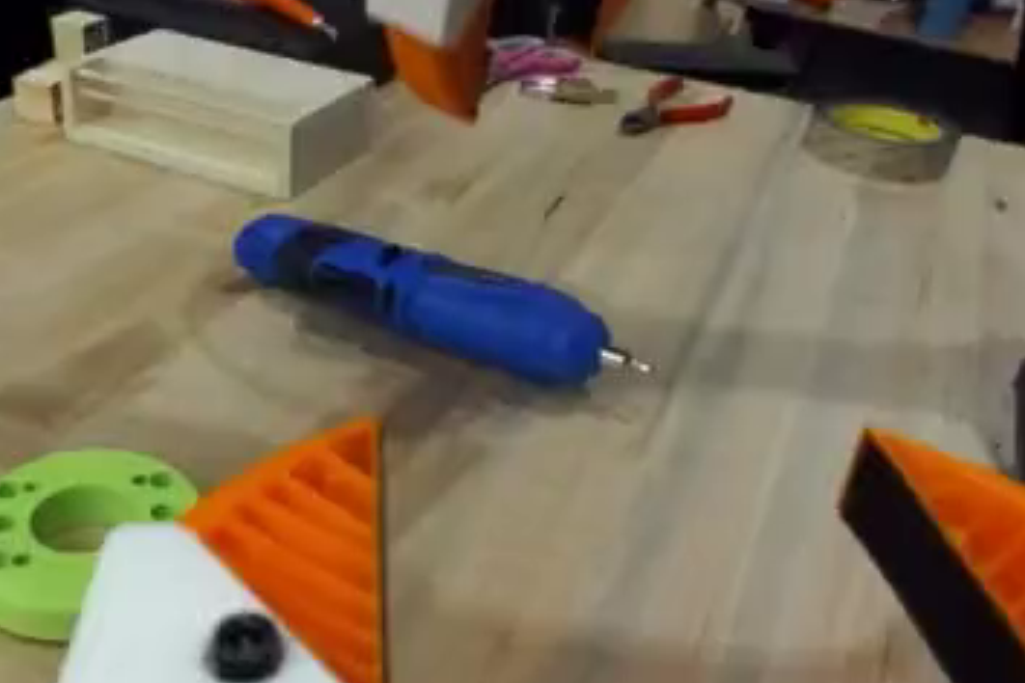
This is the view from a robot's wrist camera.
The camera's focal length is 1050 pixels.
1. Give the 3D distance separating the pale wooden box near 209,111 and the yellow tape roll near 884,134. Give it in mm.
~492 millimetres
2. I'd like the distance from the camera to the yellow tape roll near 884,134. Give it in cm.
~77.8 centimetres
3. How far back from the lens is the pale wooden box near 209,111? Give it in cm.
~69.9 centimetres
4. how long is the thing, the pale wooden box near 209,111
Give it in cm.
~20.8 centimetres
